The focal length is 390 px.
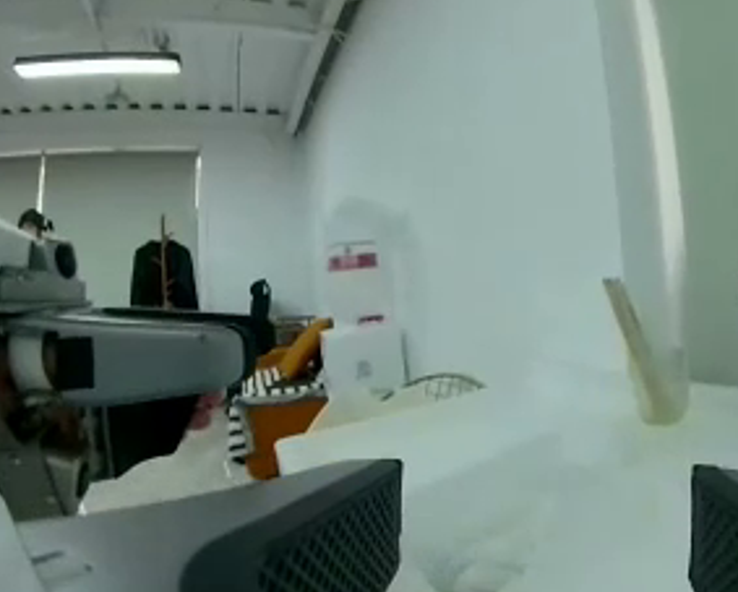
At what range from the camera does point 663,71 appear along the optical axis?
1.801 ft

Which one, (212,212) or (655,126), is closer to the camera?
(655,126)

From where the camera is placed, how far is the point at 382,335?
1.50 meters

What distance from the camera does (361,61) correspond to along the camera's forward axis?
81.23 inches

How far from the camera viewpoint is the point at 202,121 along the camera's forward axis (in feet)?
13.45

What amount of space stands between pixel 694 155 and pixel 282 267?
3972 mm

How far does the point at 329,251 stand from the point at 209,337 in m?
1.40

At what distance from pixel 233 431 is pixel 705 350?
1.87 meters

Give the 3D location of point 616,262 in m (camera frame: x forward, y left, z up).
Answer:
(0.557, -0.398, 0.056)

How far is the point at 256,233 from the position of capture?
419.9cm

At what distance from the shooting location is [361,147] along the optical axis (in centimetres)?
202.2

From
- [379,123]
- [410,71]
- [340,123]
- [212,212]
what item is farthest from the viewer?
[212,212]

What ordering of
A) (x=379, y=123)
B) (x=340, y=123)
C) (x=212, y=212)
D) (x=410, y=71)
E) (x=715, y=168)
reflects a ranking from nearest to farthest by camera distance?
(x=715, y=168), (x=410, y=71), (x=379, y=123), (x=340, y=123), (x=212, y=212)

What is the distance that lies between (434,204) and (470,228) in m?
0.24

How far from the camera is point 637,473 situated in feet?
1.12

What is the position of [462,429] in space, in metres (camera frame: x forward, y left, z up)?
(0.582, -0.133, -0.205)

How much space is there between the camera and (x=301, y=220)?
4.27 meters

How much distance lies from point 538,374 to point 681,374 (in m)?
0.35

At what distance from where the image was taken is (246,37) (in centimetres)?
280.7

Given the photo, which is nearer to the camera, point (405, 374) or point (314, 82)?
point (405, 374)

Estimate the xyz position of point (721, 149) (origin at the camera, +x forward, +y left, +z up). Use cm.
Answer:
(46.3, -57.7, 26.3)

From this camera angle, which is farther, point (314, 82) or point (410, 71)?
point (314, 82)

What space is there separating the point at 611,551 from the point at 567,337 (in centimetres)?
49.9
